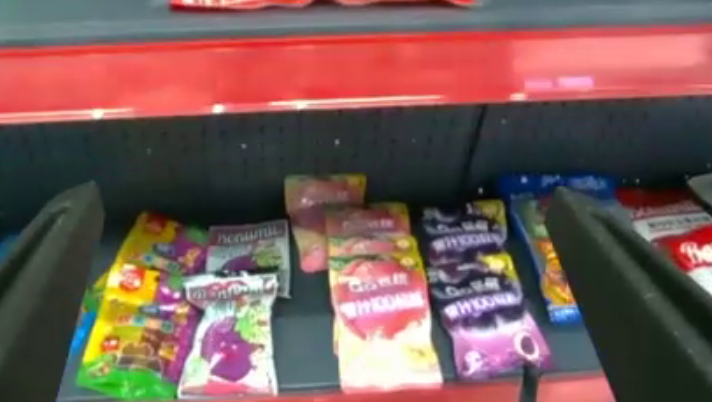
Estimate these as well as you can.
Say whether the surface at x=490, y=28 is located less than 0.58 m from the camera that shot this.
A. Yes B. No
A. Yes
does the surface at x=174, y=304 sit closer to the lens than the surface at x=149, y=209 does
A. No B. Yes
B. Yes
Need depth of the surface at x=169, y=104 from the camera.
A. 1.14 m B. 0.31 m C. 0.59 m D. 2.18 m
B. 0.31 m
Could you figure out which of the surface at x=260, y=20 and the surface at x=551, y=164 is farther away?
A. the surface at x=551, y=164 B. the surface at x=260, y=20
A. the surface at x=551, y=164
